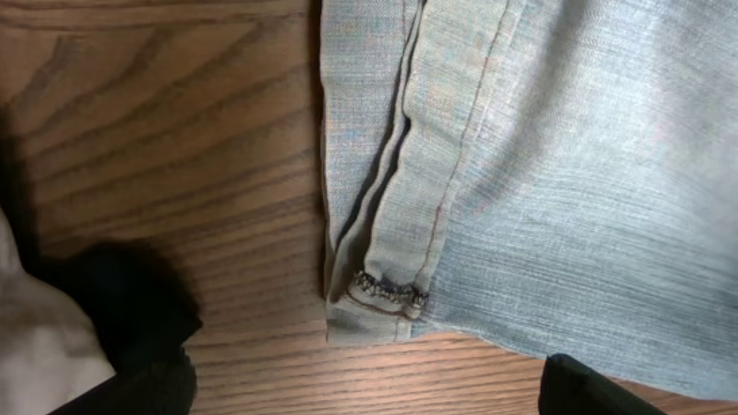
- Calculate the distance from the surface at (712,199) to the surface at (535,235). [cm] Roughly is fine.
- 8 cm
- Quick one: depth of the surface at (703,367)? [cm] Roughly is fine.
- 21 cm
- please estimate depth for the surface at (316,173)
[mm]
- 169 mm
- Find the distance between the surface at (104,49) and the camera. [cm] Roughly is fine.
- 15 cm
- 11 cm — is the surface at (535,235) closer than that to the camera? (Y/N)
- N
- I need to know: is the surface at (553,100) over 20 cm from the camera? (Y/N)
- N
